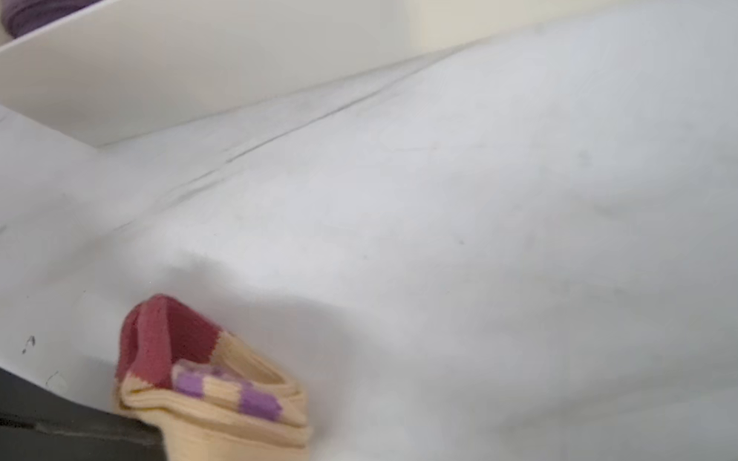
the spot at pixel (51, 54) z distance from camera:
5.3 inches.
3D dist the spot at pixel (577, 107) to the spot at pixel (395, 125):
2.0 inches.
straight-line distance the spot at pixel (477, 320) to the spot at pixel (51, 54):
5.8 inches.
true distance the spot at pixel (628, 35) to the spot at pixel (304, 248):
4.2 inches.
